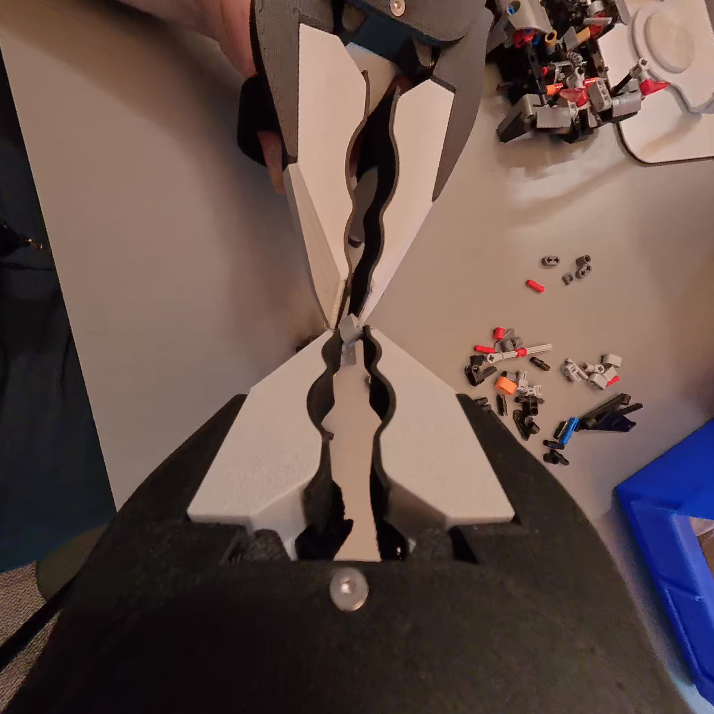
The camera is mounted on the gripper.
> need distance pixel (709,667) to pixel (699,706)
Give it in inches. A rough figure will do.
Roughly 3 in
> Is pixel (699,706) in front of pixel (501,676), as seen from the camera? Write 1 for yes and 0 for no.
0
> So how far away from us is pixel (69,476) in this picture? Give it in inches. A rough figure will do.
Roughly 10 in
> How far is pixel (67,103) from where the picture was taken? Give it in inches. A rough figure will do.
Roughly 8 in
